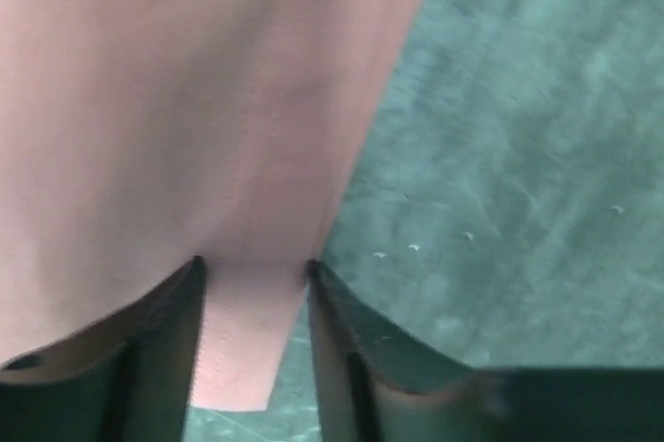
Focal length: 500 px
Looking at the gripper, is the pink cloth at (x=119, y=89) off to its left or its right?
left
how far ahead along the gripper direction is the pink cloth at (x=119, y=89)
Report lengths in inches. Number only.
0.8
